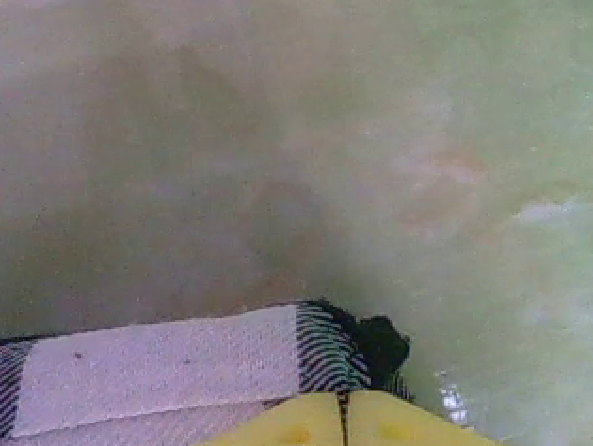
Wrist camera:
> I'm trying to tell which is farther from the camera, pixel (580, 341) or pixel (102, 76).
pixel (580, 341)
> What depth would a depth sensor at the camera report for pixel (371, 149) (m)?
approximately 0.140m
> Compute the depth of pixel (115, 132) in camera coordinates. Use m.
approximately 0.135m
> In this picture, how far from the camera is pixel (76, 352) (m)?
approximately 0.102m
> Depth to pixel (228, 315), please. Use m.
approximately 0.148m
